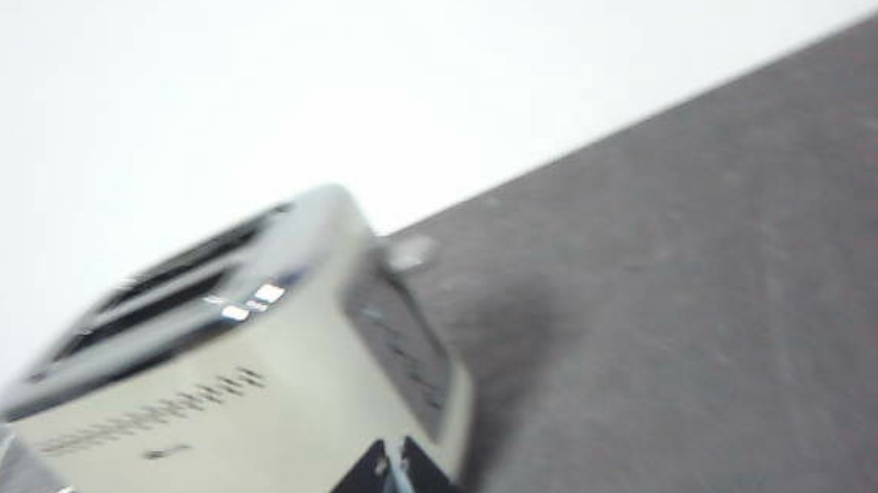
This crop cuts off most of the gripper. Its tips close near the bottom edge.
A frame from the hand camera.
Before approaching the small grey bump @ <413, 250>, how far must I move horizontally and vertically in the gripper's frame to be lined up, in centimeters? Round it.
Right by 1 centimeter / down by 4 centimeters.

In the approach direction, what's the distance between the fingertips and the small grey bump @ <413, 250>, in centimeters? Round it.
Around 29 centimeters.

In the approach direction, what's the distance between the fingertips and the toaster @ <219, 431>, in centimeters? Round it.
Around 22 centimeters.

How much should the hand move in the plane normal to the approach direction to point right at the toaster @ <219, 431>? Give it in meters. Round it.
It's 0.09 meters left and 0.12 meters down in the gripper's frame.

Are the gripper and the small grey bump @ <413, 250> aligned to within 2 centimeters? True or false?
False.

